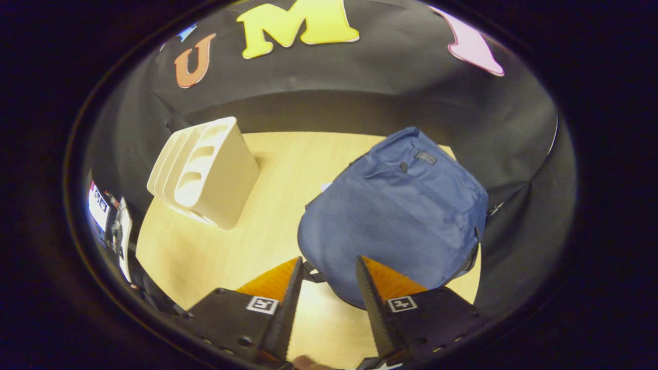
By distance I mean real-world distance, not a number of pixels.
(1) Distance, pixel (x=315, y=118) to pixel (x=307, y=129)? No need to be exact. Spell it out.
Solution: Six centimetres.
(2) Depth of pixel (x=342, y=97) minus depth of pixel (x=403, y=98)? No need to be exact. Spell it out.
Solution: Five centimetres.
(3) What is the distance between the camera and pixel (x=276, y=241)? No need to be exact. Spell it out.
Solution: Thirty-three centimetres.
